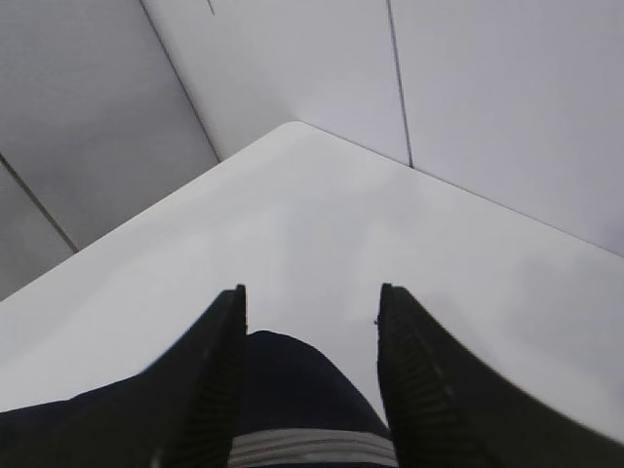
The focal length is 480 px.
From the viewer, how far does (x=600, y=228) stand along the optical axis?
45.0 centimetres

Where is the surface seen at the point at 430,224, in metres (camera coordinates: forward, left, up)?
(0.539, -0.131, -0.009)

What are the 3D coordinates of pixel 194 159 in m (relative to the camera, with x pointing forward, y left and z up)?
(1.219, 0.304, 0.145)

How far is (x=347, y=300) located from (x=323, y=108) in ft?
1.111

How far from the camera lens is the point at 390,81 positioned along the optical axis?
0.561 m

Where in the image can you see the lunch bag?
(284, 391)

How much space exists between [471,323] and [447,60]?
10.01 inches

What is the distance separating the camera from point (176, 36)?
983 millimetres

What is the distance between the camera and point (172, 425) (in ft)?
0.213

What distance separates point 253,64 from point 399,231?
16.85 inches

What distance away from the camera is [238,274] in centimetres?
55.7

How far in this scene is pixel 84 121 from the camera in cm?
99.6

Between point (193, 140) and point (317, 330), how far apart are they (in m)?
0.843

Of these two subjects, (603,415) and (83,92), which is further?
(83,92)

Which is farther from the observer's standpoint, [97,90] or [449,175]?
[97,90]

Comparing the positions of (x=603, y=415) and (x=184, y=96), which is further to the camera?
(x=184, y=96)

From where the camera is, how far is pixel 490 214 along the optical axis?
0.527 m

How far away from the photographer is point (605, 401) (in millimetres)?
358
